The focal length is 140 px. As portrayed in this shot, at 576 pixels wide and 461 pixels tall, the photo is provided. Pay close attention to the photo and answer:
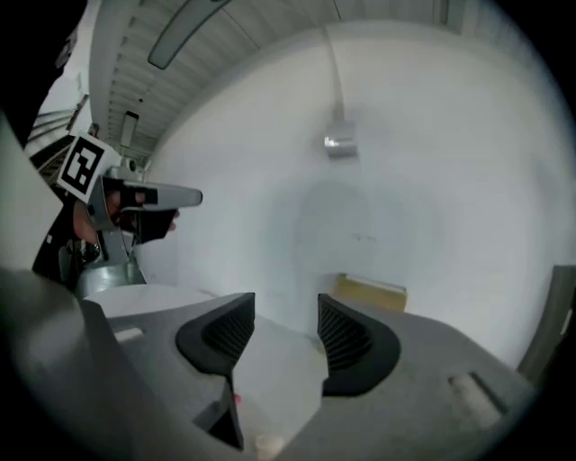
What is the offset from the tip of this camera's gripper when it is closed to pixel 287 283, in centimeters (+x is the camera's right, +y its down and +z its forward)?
(0.7, 11.4, 29.4)

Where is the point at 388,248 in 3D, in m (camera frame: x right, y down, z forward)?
(0.245, 0.050, 0.285)

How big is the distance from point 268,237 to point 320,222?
17.4 centimetres

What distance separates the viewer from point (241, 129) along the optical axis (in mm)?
530

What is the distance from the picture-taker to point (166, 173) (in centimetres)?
101.4

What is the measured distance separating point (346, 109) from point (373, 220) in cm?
35.5

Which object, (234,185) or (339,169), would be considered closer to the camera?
(339,169)

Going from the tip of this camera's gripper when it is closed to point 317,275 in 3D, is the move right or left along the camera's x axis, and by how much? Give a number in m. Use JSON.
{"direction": "right", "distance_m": 0.090}

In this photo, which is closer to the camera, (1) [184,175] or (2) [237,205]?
(2) [237,205]

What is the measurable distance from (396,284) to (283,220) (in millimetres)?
355

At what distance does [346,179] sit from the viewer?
335 mm

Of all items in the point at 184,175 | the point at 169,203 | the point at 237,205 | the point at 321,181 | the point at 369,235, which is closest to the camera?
the point at 169,203

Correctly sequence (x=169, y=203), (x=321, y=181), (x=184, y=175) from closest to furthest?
(x=169, y=203) → (x=321, y=181) → (x=184, y=175)

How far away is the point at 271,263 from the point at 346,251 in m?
0.231

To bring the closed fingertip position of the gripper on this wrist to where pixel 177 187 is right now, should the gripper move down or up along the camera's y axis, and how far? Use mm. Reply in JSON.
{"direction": "up", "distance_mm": 103}

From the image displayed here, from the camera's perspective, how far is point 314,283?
0.364 meters

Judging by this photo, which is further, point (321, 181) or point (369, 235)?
point (321, 181)

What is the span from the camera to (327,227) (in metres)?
0.356

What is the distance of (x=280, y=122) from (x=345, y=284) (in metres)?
0.569

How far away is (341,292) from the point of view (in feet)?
0.954

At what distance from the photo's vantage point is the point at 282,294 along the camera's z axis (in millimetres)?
406

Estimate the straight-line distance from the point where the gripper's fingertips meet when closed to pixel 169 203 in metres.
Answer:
0.163

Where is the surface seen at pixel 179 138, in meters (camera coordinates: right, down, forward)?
(-1.047, -0.878, 0.971)

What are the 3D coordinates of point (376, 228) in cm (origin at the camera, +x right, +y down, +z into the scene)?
(21.9, -0.1, 30.0)

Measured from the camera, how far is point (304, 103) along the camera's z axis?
392 millimetres

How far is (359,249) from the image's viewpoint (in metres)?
0.317

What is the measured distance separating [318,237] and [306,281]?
131 millimetres
